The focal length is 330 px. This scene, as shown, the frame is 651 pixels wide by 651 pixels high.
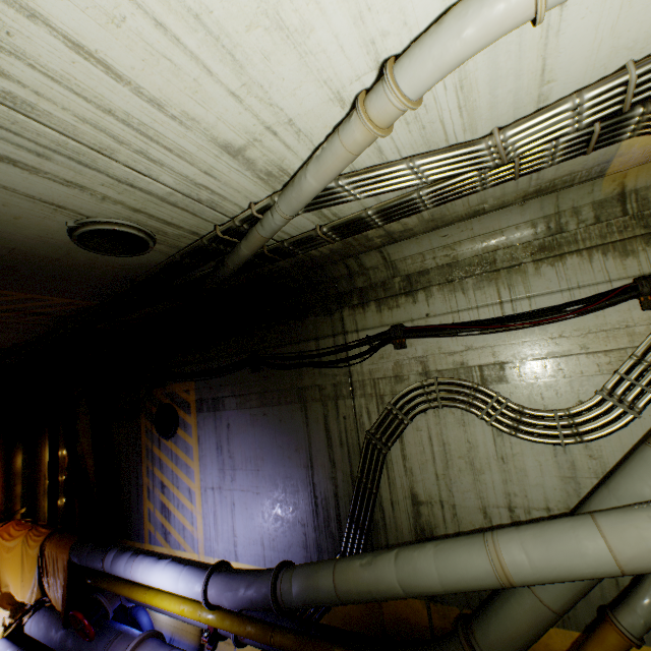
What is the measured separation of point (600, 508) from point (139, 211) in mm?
5623

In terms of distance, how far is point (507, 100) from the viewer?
8.13ft

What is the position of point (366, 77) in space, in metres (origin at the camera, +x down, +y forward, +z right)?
(-1.63, 2.14, 0.27)

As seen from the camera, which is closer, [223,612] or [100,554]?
[223,612]

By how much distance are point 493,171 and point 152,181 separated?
10.6 feet

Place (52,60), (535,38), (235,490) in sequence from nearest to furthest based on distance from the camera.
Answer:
(52,60)
(535,38)
(235,490)

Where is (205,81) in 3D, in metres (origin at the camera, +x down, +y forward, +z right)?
(-1.52, 2.03, -0.75)

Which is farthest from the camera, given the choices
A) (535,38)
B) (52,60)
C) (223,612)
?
(223,612)

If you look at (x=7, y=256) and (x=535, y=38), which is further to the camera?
(x=7, y=256)

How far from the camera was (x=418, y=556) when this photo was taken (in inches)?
147

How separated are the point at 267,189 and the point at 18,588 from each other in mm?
11385

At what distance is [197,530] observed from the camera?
7012 millimetres

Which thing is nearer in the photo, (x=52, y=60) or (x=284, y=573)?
(x=52, y=60)

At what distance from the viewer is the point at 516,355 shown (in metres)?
4.41

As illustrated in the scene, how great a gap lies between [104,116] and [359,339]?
4239 mm

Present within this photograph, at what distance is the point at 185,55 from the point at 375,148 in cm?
156

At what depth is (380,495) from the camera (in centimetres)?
514

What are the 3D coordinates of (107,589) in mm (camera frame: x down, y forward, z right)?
(5369, 6621, -4438)

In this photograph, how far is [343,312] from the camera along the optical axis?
574 centimetres

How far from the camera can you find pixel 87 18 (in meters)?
1.63

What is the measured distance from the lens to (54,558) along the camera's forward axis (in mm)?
7430

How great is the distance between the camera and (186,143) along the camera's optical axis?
8.23ft

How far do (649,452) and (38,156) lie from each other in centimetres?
601
